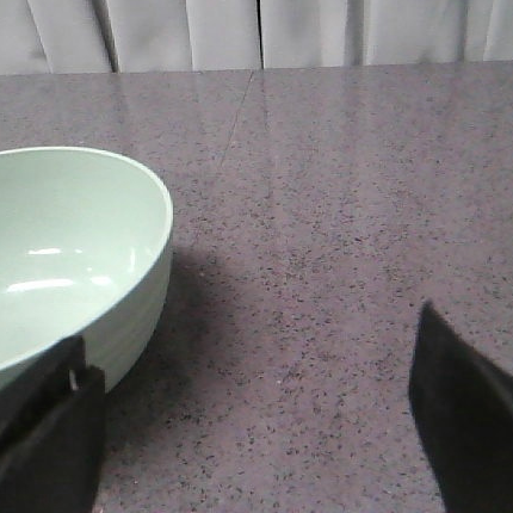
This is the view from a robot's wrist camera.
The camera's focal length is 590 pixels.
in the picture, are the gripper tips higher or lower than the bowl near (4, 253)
lower
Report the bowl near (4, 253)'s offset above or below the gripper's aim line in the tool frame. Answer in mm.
down 92 mm
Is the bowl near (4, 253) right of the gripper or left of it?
left
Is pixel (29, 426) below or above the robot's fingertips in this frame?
below
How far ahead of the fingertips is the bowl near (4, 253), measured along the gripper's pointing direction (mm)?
259 mm
